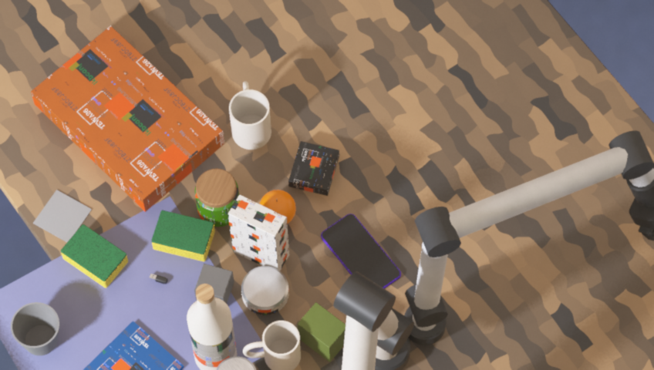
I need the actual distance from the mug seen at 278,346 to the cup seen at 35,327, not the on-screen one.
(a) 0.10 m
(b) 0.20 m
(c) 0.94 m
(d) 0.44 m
d
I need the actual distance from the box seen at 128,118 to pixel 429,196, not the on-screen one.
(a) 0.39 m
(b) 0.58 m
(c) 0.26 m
b
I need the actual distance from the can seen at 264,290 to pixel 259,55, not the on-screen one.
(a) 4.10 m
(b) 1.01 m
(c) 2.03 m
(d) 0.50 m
d
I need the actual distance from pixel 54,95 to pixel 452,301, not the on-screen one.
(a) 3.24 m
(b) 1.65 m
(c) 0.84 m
c
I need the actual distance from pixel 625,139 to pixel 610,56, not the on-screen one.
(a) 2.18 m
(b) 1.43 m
b
